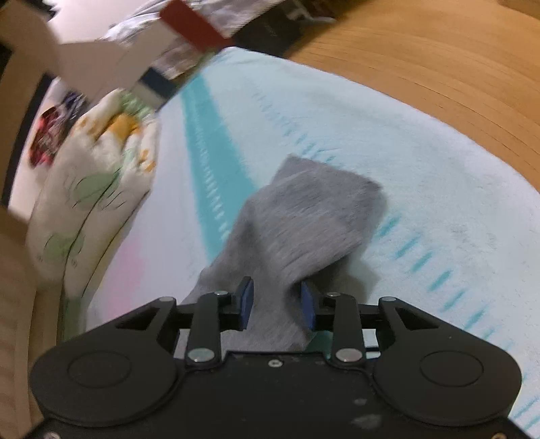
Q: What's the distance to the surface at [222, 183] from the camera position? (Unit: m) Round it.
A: ~0.35 metres
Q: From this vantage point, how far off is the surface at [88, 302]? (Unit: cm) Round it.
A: ~73 centimetres
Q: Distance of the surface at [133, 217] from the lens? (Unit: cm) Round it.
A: ~61 centimetres
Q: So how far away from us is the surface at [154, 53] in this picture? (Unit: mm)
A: ~677 millimetres
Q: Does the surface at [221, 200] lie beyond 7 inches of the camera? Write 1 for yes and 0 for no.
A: 1
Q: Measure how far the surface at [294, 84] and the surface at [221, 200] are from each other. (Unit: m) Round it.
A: ~0.21 metres
